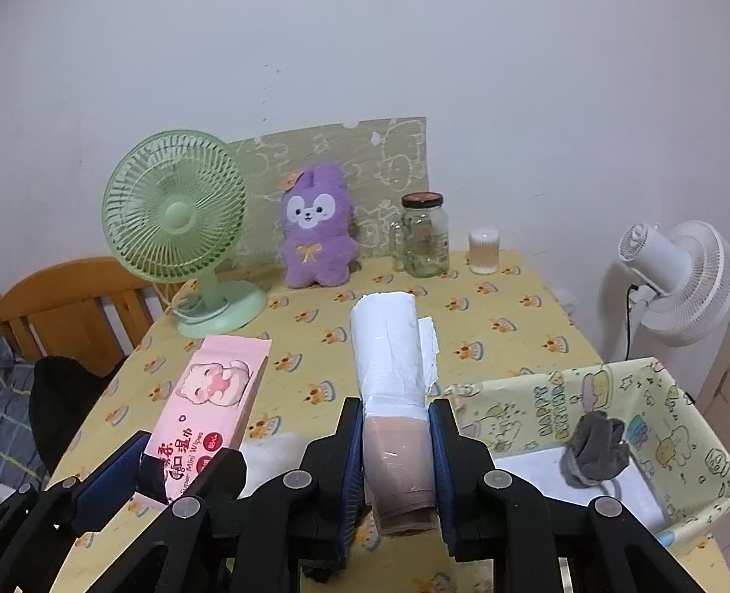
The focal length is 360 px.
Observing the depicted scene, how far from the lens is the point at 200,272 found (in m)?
0.499

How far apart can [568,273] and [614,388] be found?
592 millimetres

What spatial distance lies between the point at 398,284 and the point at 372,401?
1.715ft

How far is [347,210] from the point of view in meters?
0.638

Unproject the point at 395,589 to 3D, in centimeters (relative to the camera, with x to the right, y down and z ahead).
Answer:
(1.7, 21.0, 19.9)

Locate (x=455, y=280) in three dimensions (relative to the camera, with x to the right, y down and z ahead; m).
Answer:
(0.156, -0.029, 0.619)

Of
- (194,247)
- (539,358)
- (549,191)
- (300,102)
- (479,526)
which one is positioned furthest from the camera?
(549,191)

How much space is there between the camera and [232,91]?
59.2cm

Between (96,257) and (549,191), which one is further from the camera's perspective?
(96,257)

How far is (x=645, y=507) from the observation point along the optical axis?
196 mm

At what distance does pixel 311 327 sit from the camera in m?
0.536

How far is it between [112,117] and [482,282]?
853mm

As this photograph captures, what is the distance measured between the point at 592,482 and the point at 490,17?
75.1 centimetres

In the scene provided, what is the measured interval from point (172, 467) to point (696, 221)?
36.41 inches

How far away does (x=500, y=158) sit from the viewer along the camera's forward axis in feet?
2.126

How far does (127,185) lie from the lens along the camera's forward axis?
38.7 cm

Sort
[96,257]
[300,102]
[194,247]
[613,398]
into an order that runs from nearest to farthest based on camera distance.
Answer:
[613,398]
[194,247]
[300,102]
[96,257]

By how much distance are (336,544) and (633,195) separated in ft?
2.977

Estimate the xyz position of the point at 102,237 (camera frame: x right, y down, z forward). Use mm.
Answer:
(-644, -154, 714)

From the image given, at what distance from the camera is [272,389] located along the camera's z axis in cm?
42.2

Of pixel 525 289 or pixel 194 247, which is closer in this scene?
pixel 194 247

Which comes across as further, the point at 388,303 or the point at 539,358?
the point at 539,358

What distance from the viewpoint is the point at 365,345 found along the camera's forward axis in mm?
131
